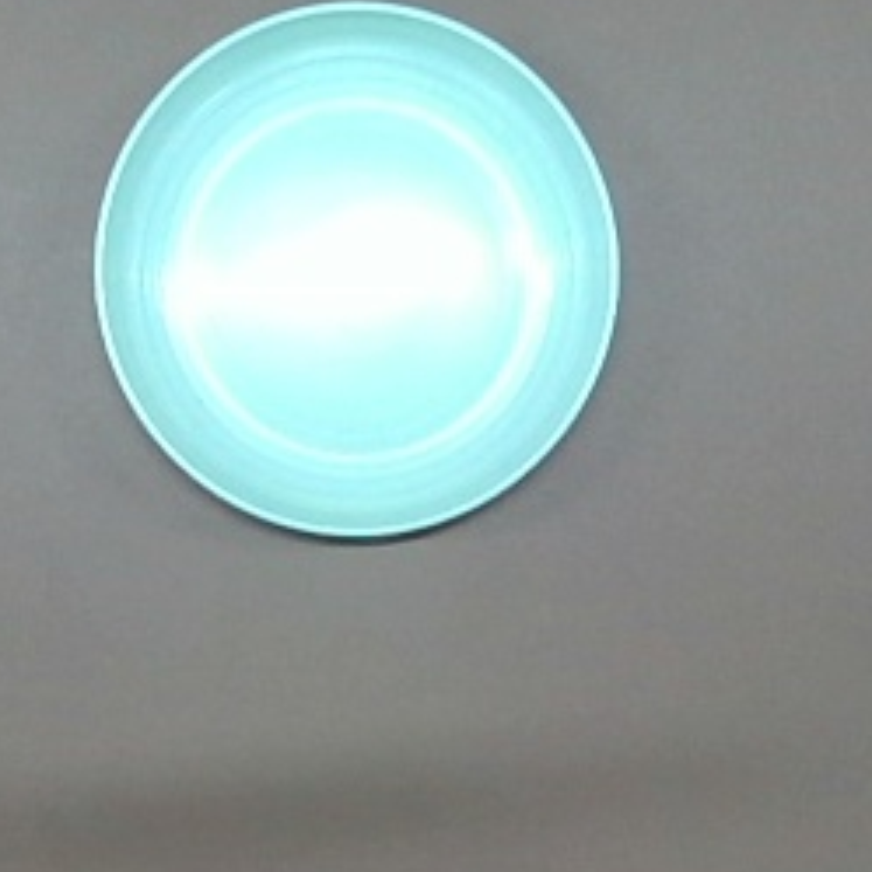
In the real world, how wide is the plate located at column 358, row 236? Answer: 19.7 centimetres.
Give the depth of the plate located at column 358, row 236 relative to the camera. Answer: 52.4 centimetres.
